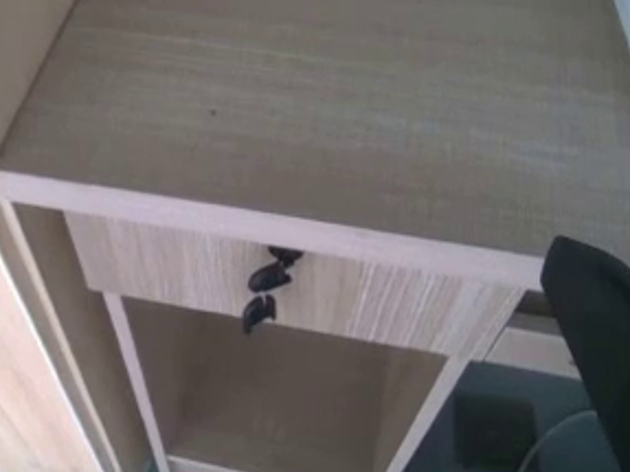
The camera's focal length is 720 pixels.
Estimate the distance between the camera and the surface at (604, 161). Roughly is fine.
45 cm
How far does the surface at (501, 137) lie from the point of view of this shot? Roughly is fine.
46 cm
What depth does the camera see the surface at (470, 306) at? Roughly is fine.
48 cm
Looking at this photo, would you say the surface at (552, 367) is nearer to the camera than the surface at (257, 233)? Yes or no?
No
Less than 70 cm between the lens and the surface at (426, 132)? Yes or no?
Yes
